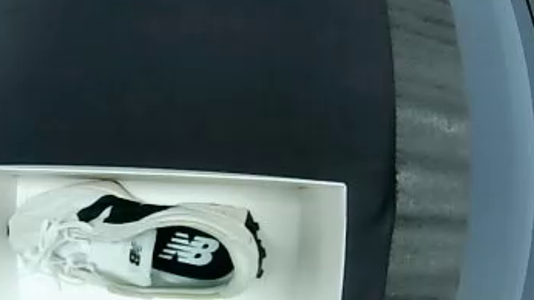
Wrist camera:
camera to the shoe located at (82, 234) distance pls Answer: About 0.289 metres.
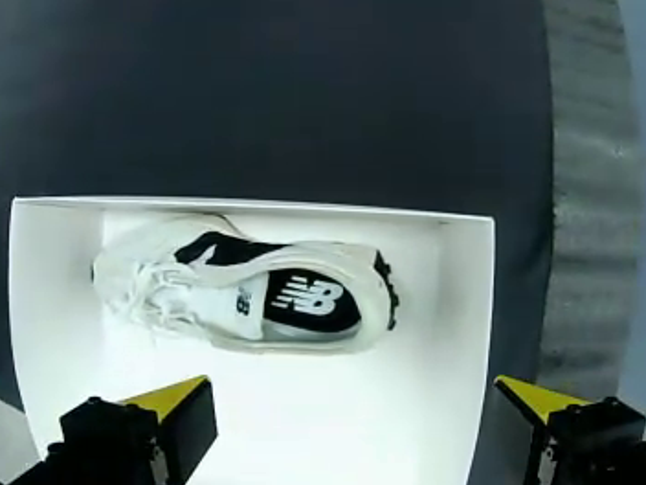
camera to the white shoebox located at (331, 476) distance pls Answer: About 0.366 metres.
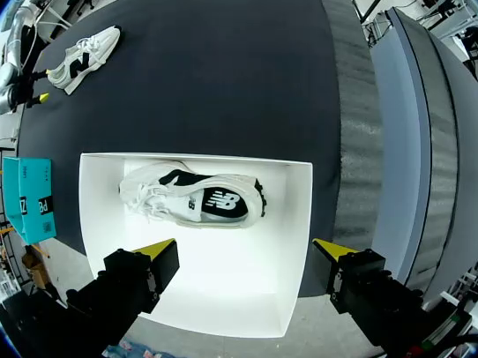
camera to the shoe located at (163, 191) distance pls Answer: About 0.288 metres.
